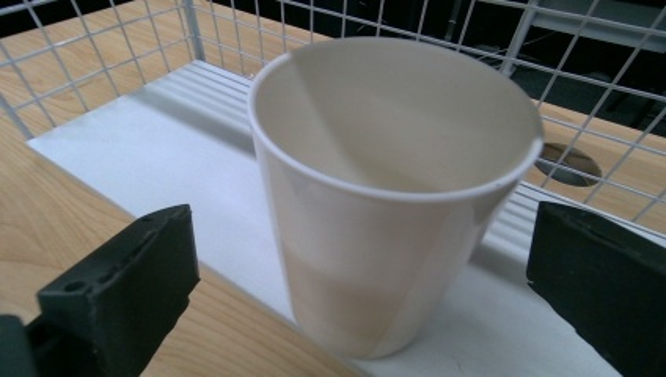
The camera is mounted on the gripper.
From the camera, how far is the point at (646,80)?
~56.6 in
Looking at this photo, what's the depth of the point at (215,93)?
~11.0 in
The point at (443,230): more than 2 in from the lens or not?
yes
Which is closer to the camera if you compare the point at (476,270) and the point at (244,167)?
the point at (476,270)
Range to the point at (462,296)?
~6.4 in
